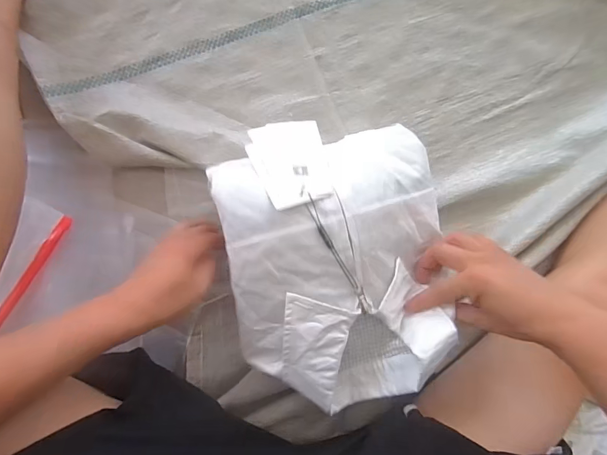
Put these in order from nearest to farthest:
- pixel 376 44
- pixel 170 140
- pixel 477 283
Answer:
pixel 477 283 → pixel 170 140 → pixel 376 44

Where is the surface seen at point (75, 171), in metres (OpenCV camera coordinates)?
(-0.301, -0.075, 0.524)

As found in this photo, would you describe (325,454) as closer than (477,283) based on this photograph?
No

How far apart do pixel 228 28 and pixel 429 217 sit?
375mm

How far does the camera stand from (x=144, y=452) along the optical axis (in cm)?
40.3

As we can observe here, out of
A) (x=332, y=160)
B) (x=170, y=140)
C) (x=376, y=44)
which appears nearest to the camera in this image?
(x=332, y=160)

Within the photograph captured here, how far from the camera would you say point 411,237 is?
47.7 centimetres

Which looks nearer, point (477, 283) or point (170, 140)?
point (477, 283)

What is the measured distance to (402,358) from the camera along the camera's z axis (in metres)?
0.468

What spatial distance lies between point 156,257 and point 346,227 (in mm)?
206

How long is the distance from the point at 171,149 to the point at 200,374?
1.004ft

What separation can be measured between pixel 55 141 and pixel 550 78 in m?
0.714

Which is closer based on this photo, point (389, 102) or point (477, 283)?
point (477, 283)

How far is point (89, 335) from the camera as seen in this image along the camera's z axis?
1.162 feet

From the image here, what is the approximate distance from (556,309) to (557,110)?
37.5 cm

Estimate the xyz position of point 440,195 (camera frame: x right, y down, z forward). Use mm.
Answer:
(200, -46, 578)

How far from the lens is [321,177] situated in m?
0.446

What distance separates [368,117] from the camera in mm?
574

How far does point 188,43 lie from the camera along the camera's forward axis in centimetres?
54.6

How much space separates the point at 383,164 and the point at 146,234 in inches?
12.76

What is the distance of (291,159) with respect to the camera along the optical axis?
45.6cm

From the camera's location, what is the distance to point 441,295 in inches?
17.71

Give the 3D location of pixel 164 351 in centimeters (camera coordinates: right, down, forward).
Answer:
(-19.5, 17.4, 55.6)
